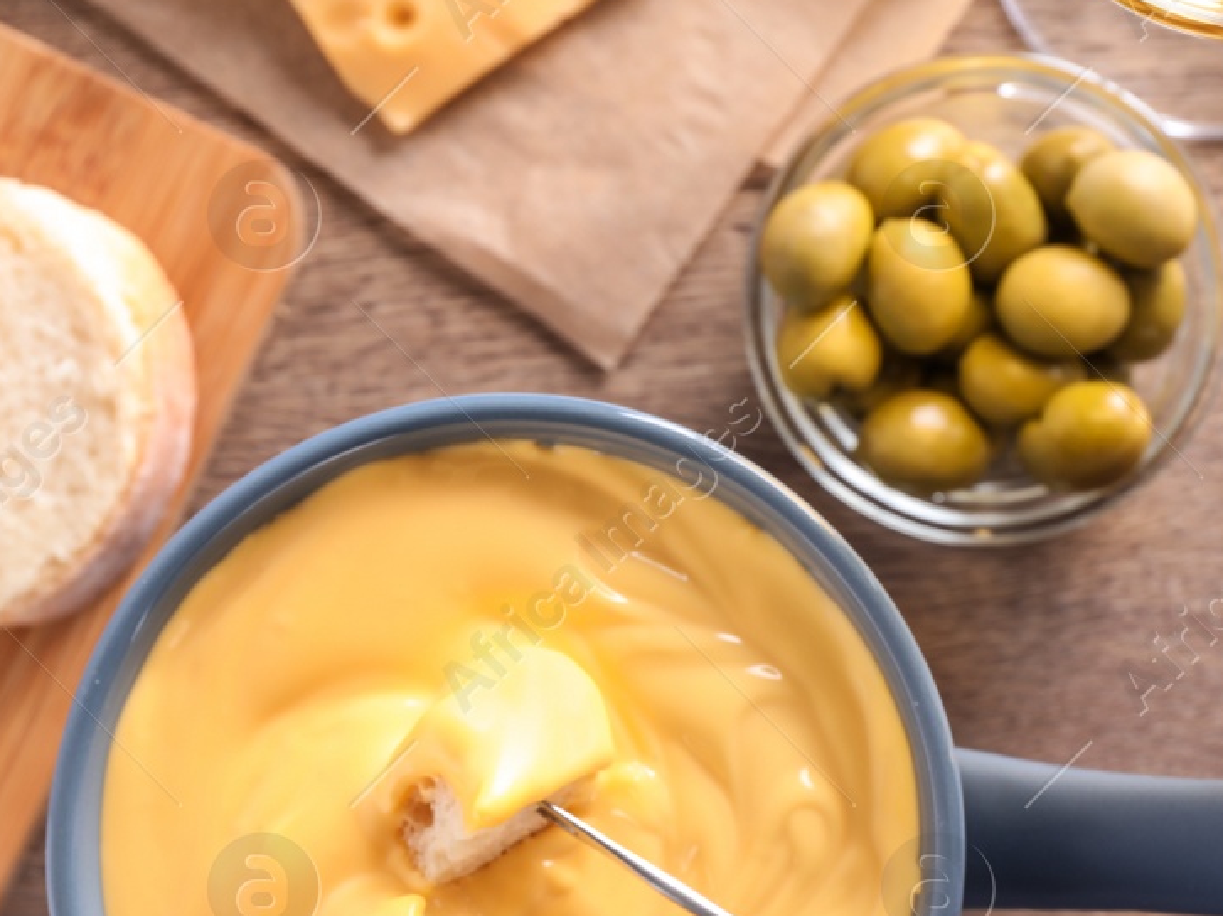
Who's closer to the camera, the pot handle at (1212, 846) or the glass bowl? It's the pot handle.
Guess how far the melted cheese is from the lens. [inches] 16 inches or so.
